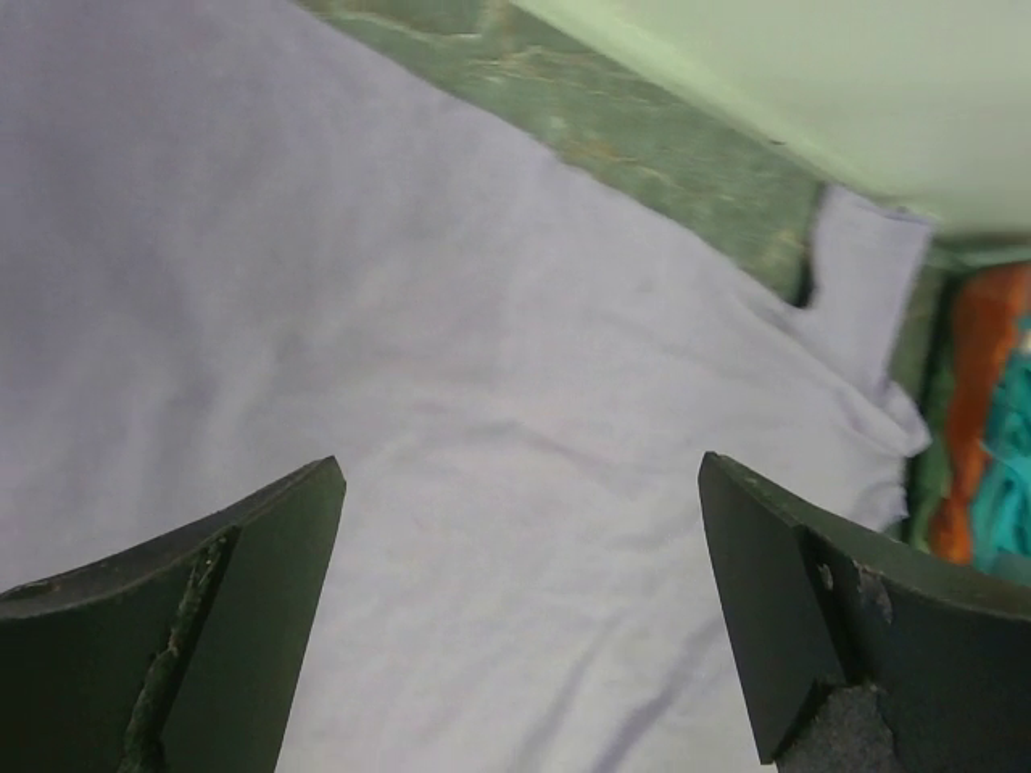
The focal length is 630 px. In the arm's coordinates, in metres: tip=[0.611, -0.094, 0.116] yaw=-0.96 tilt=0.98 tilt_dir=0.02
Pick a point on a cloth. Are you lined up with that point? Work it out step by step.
Cloth: at (281, 256)
Where the gripper would land if lowered vertically: (344, 417)
Offset right in the image ≈ -0.021 m
Offset up in the image ≈ 0.054 m
Image right, in the arm's axes = (cos(yaw), sin(yaw)) = (cos(-0.96), sin(-0.96)) = (0.574, -0.819)
Image up, in the arm's axes = (-sin(yaw), cos(yaw)) = (0.819, 0.574)
Move = offset right * image right + offset up * image up = -0.021 * (0.574, -0.819) + 0.054 * (0.819, 0.574) = (0.032, 0.048) m
Target = tip + move = (0.611, -0.094) + (0.032, 0.048) = (0.643, -0.046) m
Length of the move = sqrt(0.032^2 + 0.048^2) = 0.058 m
Lined up (within 0.02 m)? 0.058 >= 0.02, so no
